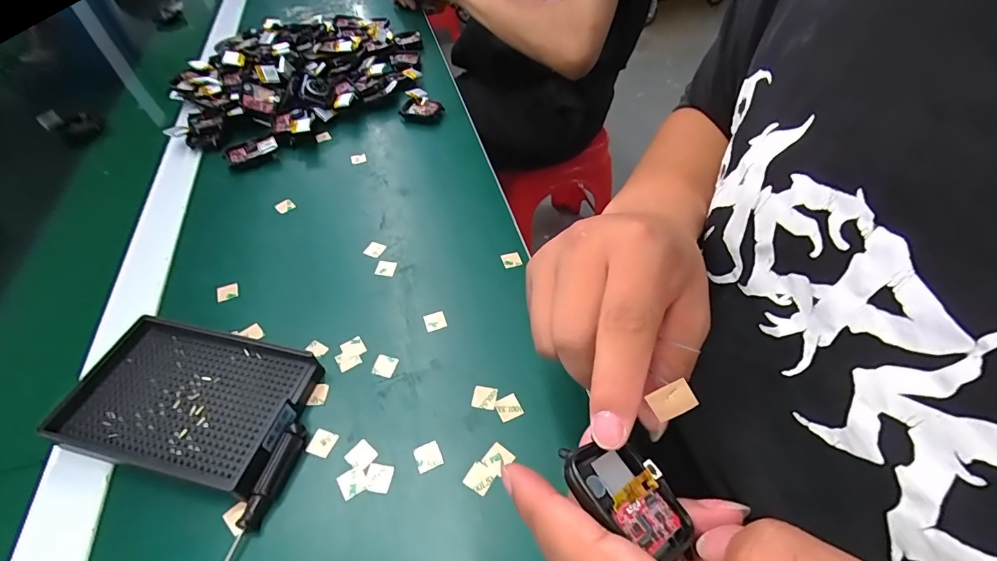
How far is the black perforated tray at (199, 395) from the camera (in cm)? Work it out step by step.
Opposite edges: (40, 433), (323, 369)
Physical size ≈ 18.8 cm
Apparent size = √((323 − 40)² + (433 − 369)²) = 290 px
Focal length ≈ 450 px
Depth = focal length × physical size ÷ apparent size = 450 × 18.8 ÷ 290 = 29.2 cm
